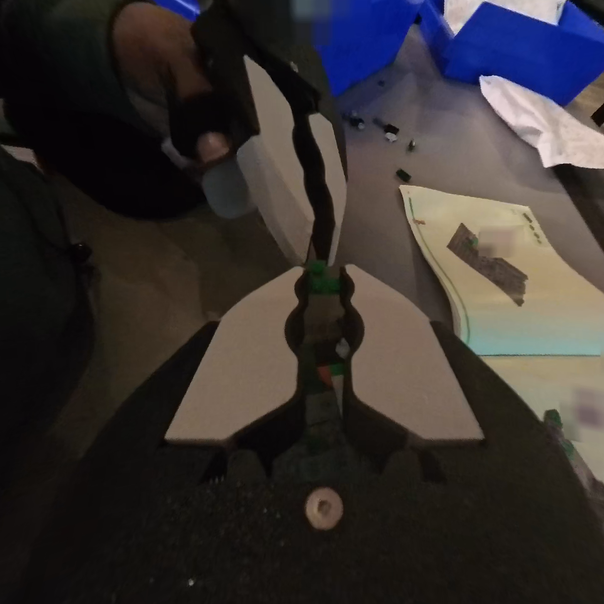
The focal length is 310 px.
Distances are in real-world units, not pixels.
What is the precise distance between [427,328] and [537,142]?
0.494 m

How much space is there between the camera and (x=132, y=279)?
8.57 inches

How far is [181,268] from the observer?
0.228m

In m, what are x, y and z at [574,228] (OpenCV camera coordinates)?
(0.334, -0.090, 0.352)

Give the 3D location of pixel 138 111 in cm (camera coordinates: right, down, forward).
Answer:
(-10.4, -12.3, 20.4)

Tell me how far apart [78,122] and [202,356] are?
268 millimetres

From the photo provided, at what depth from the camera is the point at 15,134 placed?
0.251m

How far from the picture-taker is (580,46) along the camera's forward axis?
1.433 feet

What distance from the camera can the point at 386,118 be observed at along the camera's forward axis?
386mm

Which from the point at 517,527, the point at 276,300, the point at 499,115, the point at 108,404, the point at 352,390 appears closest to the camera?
the point at 517,527

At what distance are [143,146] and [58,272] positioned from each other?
0.129 m

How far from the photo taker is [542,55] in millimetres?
451

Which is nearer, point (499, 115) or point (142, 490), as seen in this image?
point (142, 490)

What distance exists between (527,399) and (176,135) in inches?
11.39

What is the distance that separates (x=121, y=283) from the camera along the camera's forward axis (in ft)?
0.705

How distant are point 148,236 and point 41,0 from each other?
0.136 m

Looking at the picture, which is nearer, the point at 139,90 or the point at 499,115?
the point at 139,90

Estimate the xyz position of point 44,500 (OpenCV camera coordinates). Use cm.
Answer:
(-11.8, 9.1, 15.7)

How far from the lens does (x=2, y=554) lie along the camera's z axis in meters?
0.146

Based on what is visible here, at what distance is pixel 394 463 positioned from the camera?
0.058 m

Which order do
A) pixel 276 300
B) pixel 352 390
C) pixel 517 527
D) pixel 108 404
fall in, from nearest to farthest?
pixel 517 527 < pixel 352 390 < pixel 276 300 < pixel 108 404

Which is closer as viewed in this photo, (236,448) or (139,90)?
(236,448)

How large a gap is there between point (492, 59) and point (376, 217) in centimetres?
42.1
